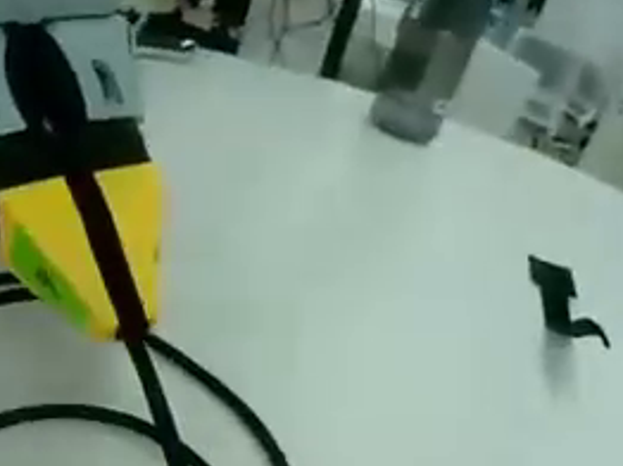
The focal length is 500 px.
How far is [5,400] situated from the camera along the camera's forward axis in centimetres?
14.0

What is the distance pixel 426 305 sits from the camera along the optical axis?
0.251m

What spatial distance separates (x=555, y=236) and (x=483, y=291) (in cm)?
15.3

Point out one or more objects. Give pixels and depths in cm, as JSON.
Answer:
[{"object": "strap", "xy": [562, 300], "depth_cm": 29.4}]

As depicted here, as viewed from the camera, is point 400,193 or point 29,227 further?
point 400,193

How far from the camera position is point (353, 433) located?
16.9 cm

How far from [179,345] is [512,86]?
204.8 cm

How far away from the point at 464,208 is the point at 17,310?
0.314m

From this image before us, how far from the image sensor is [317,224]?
29.2 centimetres

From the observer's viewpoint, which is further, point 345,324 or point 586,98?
point 586,98

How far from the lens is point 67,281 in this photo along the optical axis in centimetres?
11.6

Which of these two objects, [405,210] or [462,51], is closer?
[405,210]

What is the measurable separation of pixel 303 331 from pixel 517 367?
0.353 feet

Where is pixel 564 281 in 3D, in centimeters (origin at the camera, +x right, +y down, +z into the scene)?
(17.5, 3.0, 31.7)

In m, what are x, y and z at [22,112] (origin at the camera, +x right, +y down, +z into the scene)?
(-0.093, -0.041, 0.139)

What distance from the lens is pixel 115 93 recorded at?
162mm

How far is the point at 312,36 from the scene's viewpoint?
1.795 meters

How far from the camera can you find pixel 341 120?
47.7 centimetres
